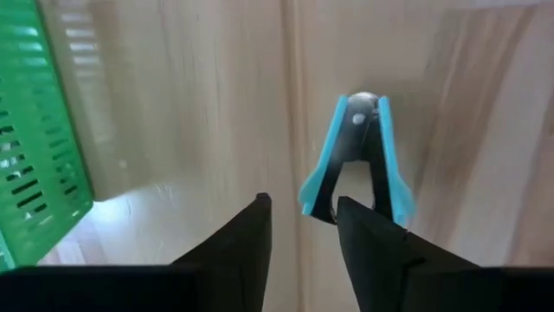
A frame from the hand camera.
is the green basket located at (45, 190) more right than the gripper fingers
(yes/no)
no
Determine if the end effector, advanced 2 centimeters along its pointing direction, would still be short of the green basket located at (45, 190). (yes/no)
yes
